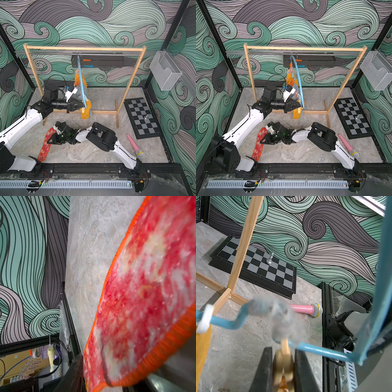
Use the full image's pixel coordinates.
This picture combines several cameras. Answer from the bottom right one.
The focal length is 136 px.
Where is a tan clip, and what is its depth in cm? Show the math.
Pixel: (284, 364)
Edges: (273, 367), (293, 367)
Apparent span = 293 - 273 = 20 px
Real span ≈ 1.1 cm
Distance = focal length * real span / apparent span = 136 * 1.1 / 20 = 7.5 cm
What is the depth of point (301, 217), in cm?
64.9
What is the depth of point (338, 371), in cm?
45.7
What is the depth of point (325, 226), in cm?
64.4
